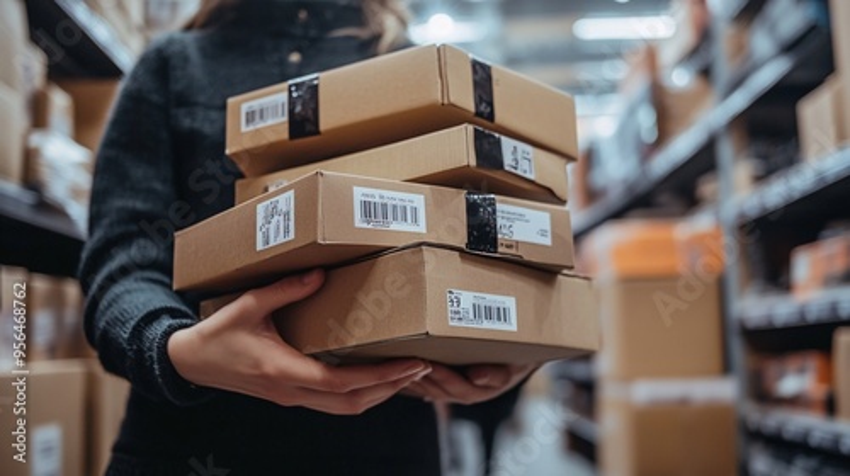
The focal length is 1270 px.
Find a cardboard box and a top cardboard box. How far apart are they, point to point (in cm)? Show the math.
Cardboard box: at (361, 230), depth ≈ 85.9 cm
Top cardboard box: at (393, 107), depth ≈ 93.5 cm
Offset across the image ≈ 9.3 cm
Depth offset = 93.5 − 85.9 = 7.6 cm
Straight-line distance = √(offset across the image² + depth offset²) = √(9.3² + 7.6²) = 12.0 cm
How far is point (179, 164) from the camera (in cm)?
101.8
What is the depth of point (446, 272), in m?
0.870
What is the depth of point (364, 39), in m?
1.081
